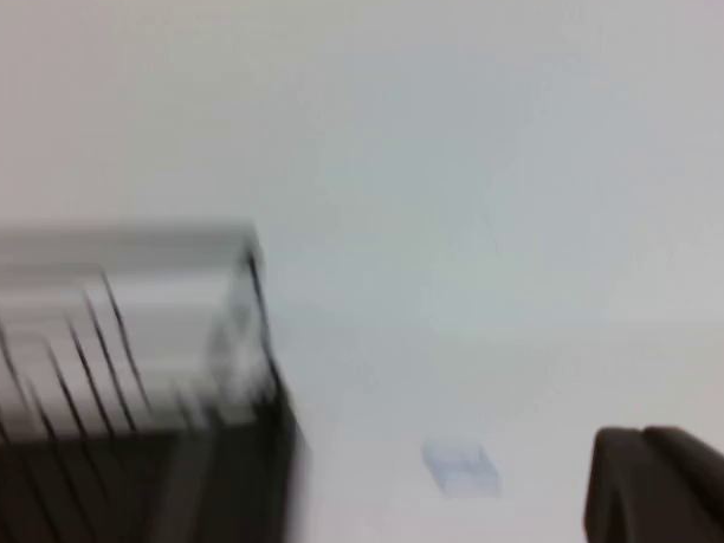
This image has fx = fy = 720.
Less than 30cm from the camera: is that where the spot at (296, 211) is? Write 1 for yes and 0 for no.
0
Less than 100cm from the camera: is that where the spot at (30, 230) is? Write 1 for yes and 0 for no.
1
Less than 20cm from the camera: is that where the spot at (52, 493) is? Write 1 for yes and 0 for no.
0
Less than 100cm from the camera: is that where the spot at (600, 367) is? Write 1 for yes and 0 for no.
1
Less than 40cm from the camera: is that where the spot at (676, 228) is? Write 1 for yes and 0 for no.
0
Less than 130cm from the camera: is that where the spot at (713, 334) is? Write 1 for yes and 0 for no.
1
